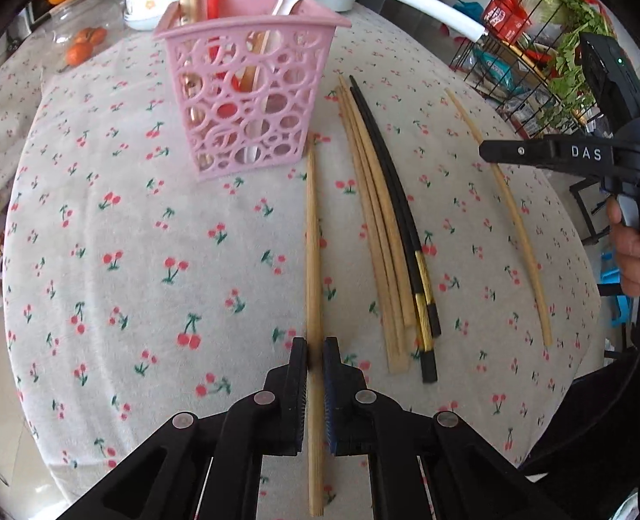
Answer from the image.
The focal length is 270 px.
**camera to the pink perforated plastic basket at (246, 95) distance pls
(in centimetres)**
10.3 cm

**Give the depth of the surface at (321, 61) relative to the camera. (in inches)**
3.8 in

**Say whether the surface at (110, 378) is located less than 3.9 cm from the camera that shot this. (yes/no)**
no

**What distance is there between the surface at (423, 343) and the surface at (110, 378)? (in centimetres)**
17.3 cm

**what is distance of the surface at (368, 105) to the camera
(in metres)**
0.209 m

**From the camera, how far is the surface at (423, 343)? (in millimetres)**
135 mm

